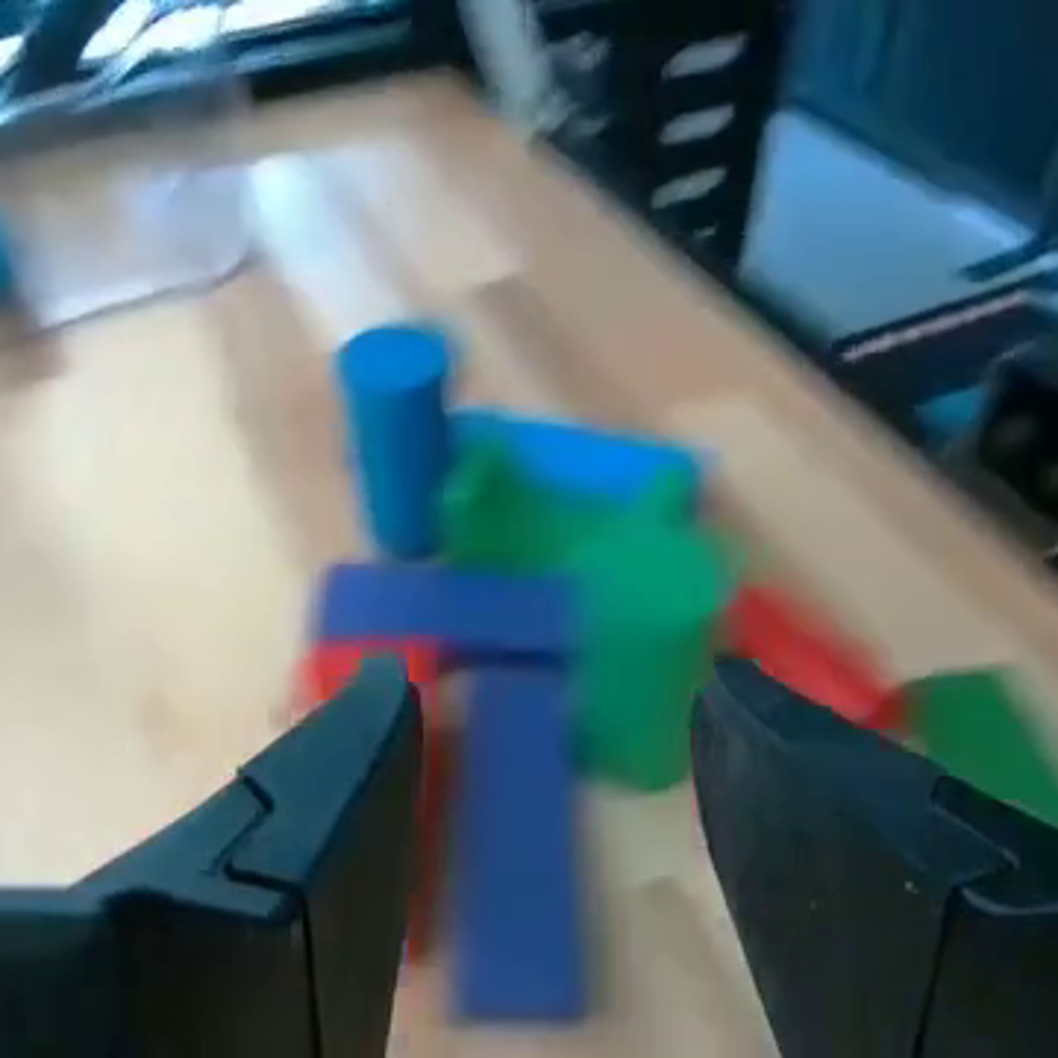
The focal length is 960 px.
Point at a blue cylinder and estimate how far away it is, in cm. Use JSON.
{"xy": [392, 362], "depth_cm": 23.5}
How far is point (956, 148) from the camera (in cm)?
205.3
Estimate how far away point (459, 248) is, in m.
0.394
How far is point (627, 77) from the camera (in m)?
0.581
